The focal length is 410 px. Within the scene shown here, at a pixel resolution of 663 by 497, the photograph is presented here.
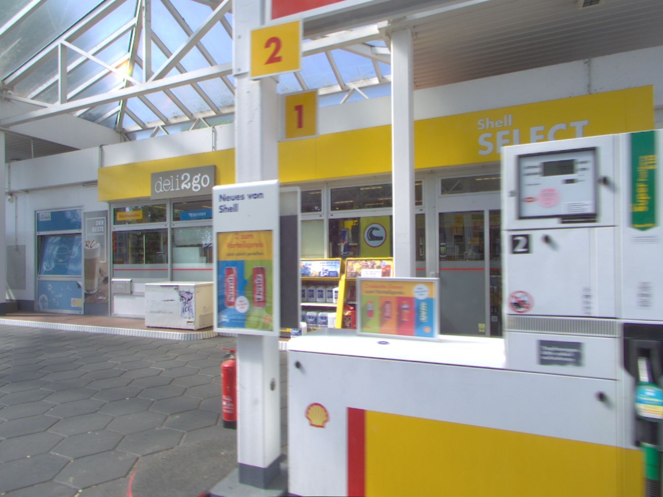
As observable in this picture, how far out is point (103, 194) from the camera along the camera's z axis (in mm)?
9873

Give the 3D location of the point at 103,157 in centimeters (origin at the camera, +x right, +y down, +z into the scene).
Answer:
(-576, -222, 1011)

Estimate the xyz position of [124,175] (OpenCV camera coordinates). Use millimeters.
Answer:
(-4996, -1696, 9644)

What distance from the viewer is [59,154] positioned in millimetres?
10739

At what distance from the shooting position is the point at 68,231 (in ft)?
35.4

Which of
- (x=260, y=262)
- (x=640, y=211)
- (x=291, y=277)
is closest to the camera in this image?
(x=640, y=211)

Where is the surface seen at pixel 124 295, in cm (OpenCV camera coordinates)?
(-518, 114, 1000)

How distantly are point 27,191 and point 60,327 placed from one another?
4.87 metres

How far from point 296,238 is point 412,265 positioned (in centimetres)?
406

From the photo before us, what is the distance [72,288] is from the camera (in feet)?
35.3

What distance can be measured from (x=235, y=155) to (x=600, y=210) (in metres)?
1.85

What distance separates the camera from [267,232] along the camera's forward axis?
2.40 metres

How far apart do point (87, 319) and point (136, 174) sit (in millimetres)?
3620

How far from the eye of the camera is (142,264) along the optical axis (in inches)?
383

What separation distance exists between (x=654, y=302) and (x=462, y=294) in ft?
18.2

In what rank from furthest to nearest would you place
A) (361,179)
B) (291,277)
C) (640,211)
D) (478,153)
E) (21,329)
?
(21,329) > (361,179) > (478,153) > (291,277) > (640,211)

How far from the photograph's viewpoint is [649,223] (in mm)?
1621

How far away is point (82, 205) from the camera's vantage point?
10652 millimetres

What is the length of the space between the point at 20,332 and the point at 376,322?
7699 mm

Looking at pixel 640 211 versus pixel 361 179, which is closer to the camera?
pixel 640 211

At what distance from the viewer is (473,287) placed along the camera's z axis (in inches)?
273

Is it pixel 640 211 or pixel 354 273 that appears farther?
pixel 354 273
